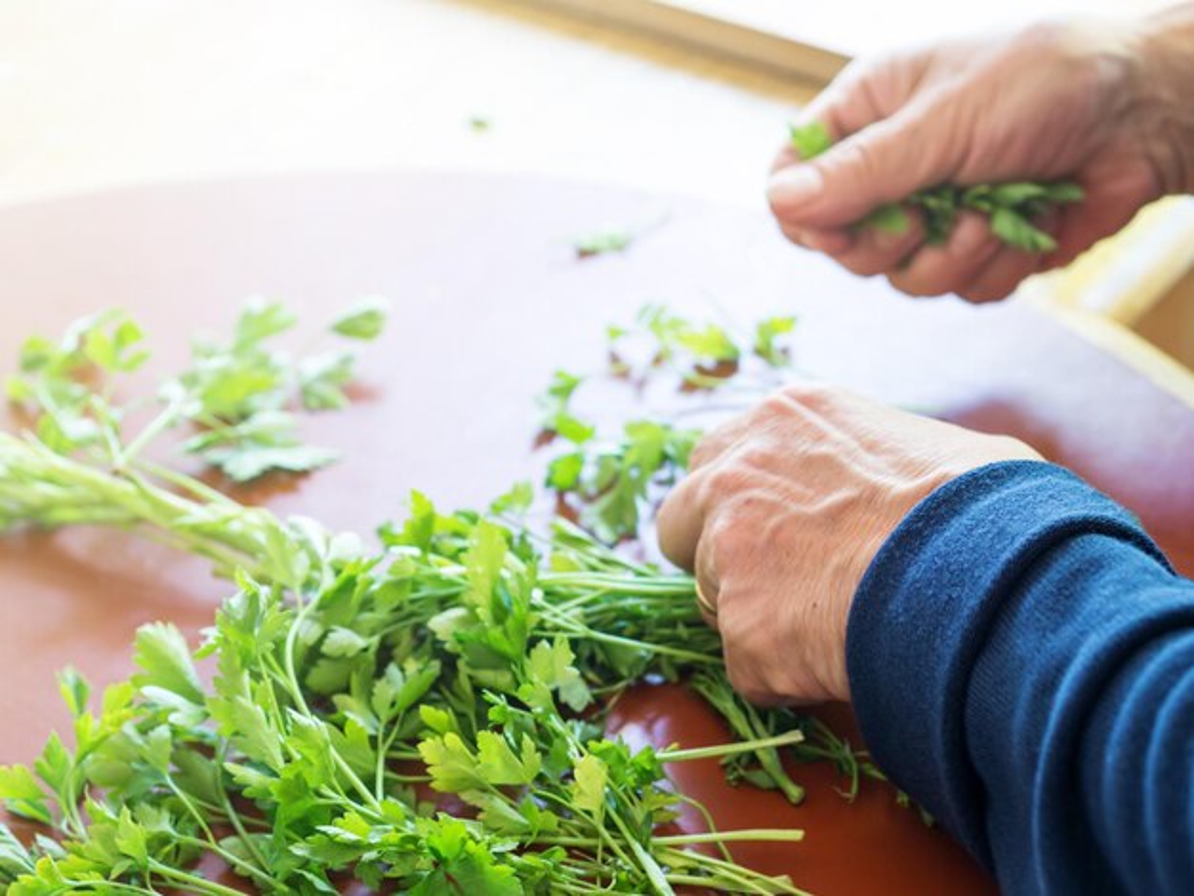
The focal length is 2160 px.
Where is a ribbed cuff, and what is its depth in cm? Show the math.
Pixel: (954, 618)
Opposite edges: (889, 774), (1023, 462)
Size in pixels = sqrt((1023 - 889)**2 + (774 - 462)**2) = 340 px
Physical size ~ 9.1 cm
Depth = focal length * physical size / size in pixels = 2160 * 9.1 / 340 = 57.8 cm
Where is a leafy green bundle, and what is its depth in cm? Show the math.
Pixel: (960, 199)
Opposite edges: (792, 145), (1055, 241)
Size in pixels = sqrt((1055 - 792)**2 + (241 - 145)**2) = 280 px
Physical size ~ 10.0 cm
Depth = focal length * physical size / size in pixels = 2160 * 10.0 / 280 = 77.1 cm
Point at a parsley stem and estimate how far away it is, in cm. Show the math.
Pixel: (731, 748)
Opposite edges: (660, 759), (803, 736)
Size in pixels = sqrt((803 - 660)**2 + (759 - 736)**2) = 145 px
Physical size ~ 4.1 cm
Depth = focal length * physical size / size in pixels = 2160 * 4.1 / 145 = 61.1 cm
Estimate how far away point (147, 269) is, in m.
0.812
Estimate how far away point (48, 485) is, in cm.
71.8
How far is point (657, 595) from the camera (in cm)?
65.9
